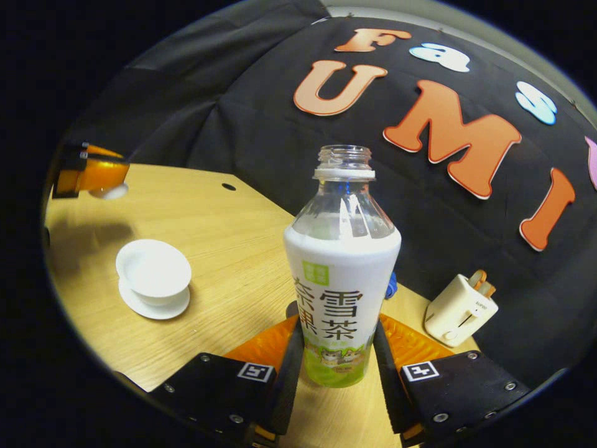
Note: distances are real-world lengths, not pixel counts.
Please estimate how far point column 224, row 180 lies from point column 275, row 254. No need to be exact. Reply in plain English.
A straight line from point column 224, row 180 to point column 275, row 254 would be 0.44 meters long.

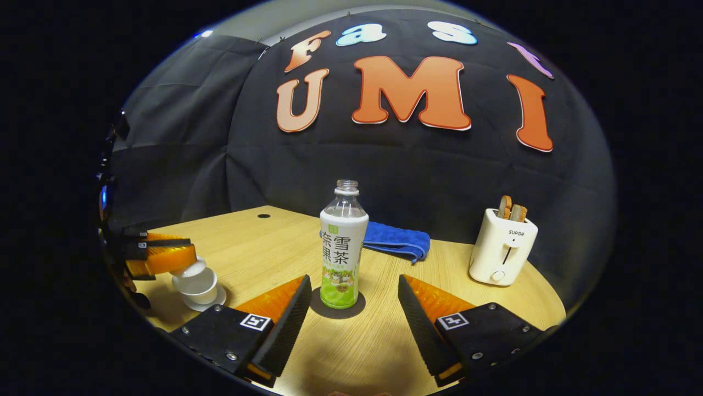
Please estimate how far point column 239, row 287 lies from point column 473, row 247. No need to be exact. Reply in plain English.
A straight line from point column 239, row 287 to point column 473, row 247 would be 0.49 meters long.

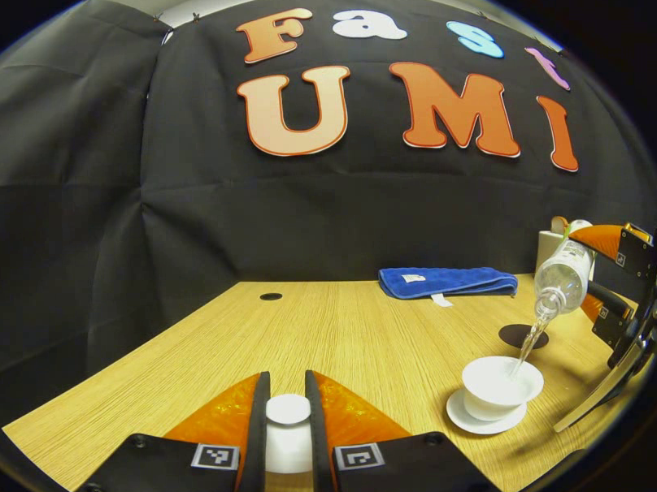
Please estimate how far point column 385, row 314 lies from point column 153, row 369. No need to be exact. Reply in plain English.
A straight line from point column 385, row 314 to point column 153, row 369 would be 0.43 meters long.

